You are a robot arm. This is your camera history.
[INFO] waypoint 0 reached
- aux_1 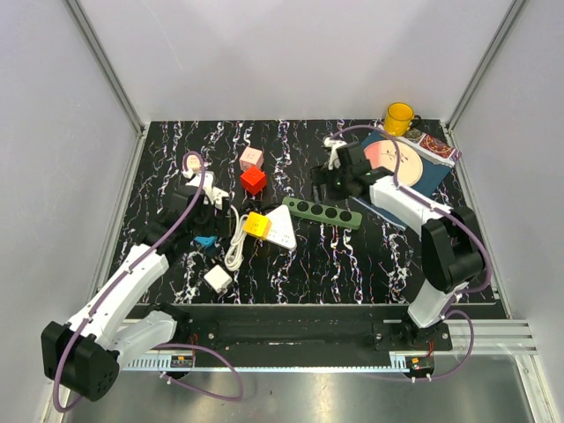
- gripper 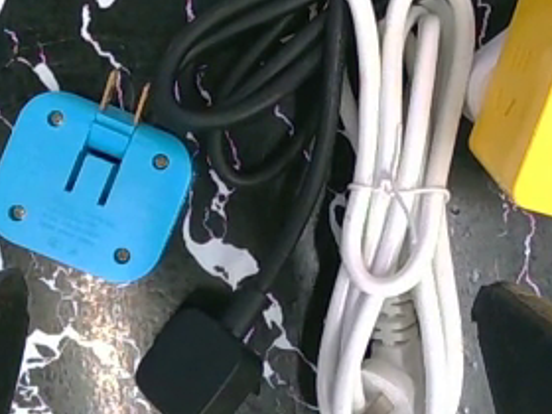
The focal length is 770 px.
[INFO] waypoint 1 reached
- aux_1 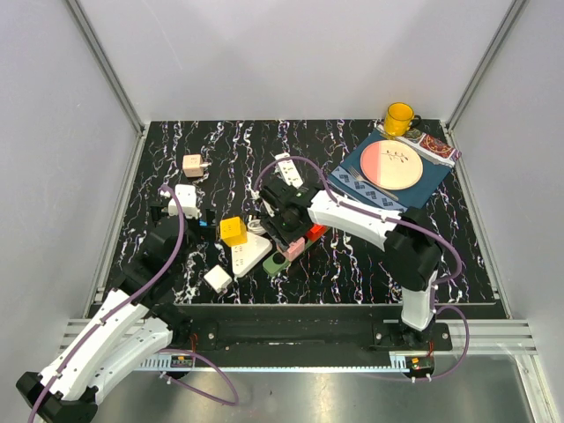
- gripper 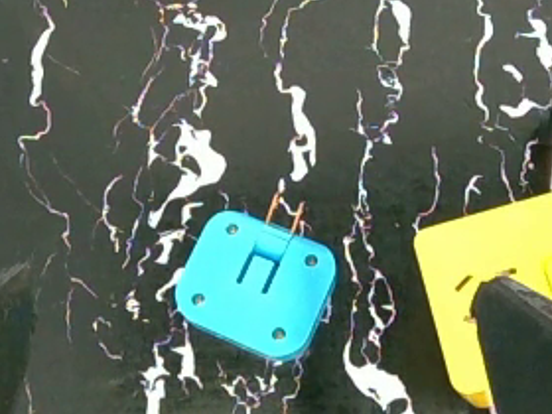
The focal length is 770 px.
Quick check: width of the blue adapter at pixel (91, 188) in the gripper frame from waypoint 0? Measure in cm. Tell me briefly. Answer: 6.5 centimetres or so.
